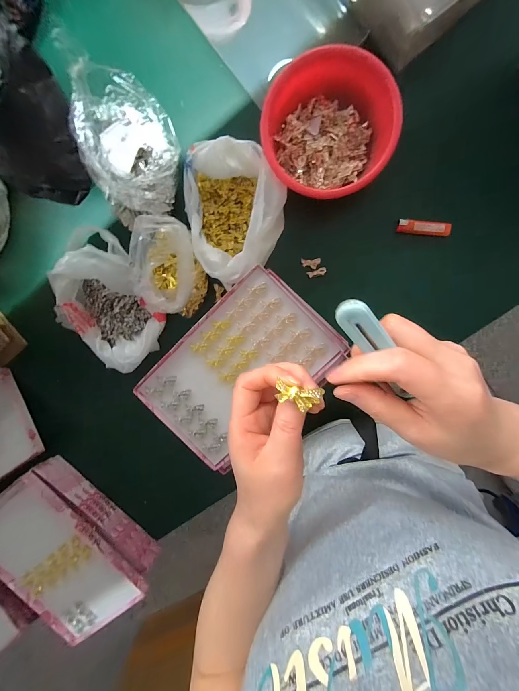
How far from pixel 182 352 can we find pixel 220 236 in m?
0.21

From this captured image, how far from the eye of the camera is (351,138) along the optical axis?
430mm

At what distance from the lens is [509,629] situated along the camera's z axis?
148 mm

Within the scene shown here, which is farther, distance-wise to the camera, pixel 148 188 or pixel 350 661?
pixel 148 188

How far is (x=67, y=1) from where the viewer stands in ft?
1.46

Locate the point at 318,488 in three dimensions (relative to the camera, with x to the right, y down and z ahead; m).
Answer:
(0.069, 0.168, 0.319)

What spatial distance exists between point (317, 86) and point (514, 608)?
60.3 cm

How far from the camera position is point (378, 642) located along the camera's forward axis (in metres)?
0.17

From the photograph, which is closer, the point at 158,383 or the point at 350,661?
the point at 350,661

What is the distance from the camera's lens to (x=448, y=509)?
29.0cm

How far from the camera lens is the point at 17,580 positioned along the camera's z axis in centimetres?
50.7

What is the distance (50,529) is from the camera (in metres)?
0.52

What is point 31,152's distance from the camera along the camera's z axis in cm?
40.8

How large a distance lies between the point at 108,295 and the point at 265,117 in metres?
0.39

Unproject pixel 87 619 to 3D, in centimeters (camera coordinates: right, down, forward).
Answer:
(-32.7, 52.1, 51.7)

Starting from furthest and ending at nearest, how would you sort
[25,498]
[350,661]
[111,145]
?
[25,498]
[111,145]
[350,661]

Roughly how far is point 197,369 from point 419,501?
1.130 ft

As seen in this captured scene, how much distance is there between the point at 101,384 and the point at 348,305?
678 mm

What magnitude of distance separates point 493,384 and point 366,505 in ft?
4.77

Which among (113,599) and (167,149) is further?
(113,599)

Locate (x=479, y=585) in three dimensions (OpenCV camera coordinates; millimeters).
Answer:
(134, 146, 165)

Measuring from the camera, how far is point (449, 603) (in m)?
0.17

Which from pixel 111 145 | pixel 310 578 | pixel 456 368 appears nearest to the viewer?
pixel 456 368
